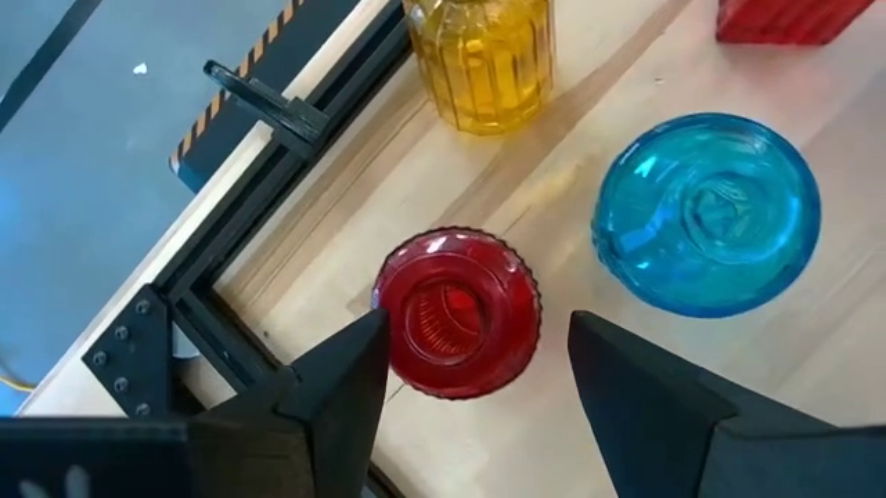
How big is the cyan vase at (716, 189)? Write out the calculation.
Real size ≈ 6.7 cm
Opposite edges: (675, 314), (740, 118)
Size in the image = sqrt((740 - 675)^2 + (314 - 118)^2) = 206 px
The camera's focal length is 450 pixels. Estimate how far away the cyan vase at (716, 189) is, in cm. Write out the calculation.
Distance = focal length * real size / size in the image = 450 * 6.7 / 206 = 14.6 cm
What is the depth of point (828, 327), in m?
0.211
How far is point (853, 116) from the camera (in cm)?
21.1
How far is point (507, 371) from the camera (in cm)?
10.7
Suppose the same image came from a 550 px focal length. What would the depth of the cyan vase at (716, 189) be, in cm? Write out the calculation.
Distance = focal length * real size / size in the image = 550 * 6.7 / 206 = 17.9 cm
